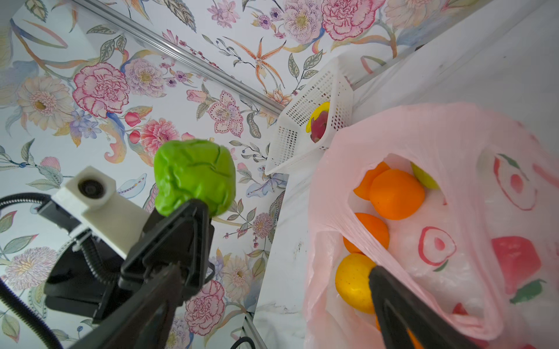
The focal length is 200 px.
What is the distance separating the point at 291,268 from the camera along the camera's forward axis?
55.4 cm

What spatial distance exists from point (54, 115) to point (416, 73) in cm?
94.0

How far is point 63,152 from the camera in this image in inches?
22.01

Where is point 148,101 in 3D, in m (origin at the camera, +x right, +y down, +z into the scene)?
(-0.429, -0.211, 0.671)

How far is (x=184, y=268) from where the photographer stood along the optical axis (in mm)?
158

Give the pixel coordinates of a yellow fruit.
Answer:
[352, 281]

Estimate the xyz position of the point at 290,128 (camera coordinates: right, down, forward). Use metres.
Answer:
(0.068, -0.147, 0.787)

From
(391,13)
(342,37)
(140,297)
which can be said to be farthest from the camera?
(342,37)

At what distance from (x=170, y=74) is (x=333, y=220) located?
0.758 metres

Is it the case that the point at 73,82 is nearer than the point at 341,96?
No

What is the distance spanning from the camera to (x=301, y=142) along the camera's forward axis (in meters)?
0.748

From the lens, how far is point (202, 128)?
73.9cm

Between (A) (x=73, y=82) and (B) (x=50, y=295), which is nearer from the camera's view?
(B) (x=50, y=295)

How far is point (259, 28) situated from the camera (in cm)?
55.4

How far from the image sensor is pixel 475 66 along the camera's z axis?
30.8 cm

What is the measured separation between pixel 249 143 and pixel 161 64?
16.15 inches

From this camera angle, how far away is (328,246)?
267 mm

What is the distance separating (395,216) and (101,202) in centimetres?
36.8
